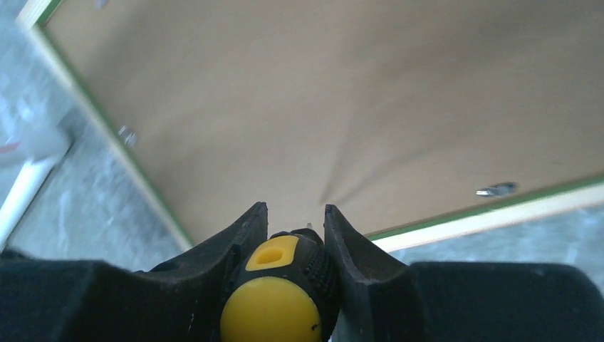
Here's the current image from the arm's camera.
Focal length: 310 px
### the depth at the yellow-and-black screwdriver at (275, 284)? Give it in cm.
roughly 7.6 centimeters

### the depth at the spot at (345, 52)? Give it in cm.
roughly 21.6 centimeters

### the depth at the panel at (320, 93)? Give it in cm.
roughly 23.5 centimeters

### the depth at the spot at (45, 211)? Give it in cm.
roughly 45.0 centimeters

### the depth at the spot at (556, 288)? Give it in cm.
roughly 3.2 centimeters

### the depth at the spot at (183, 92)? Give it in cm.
roughly 28.1 centimeters

